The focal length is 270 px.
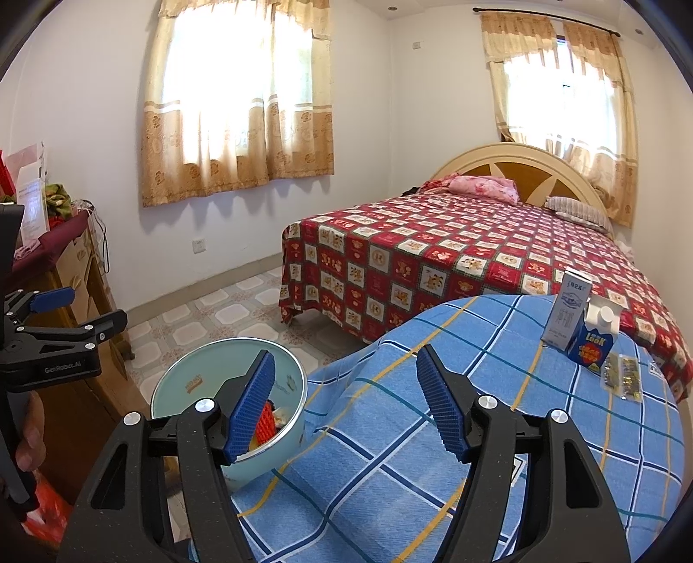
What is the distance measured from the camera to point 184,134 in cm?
118.4

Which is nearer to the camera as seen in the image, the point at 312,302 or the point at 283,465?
the point at 283,465

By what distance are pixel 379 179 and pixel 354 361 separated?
8.734 feet

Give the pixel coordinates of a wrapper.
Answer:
(622, 377)

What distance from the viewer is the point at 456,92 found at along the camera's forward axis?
2.003 metres

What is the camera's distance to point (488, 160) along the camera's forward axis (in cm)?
205.7

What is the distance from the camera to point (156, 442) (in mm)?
57

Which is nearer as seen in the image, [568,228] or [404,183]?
[568,228]

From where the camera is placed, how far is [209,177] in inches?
54.55

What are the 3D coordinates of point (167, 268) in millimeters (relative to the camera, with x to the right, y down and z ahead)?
(-1121, -101, 1449)

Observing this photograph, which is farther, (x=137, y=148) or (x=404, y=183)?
(x=404, y=183)

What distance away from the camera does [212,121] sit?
50.07 inches

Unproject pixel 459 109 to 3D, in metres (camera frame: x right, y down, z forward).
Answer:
(1.170, -1.748, 2.067)

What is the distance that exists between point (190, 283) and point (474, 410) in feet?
6.146

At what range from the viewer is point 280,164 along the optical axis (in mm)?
1673

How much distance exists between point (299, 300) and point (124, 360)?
1.049m

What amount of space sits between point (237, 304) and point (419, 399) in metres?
1.523

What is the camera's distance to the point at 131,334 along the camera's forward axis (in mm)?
1248
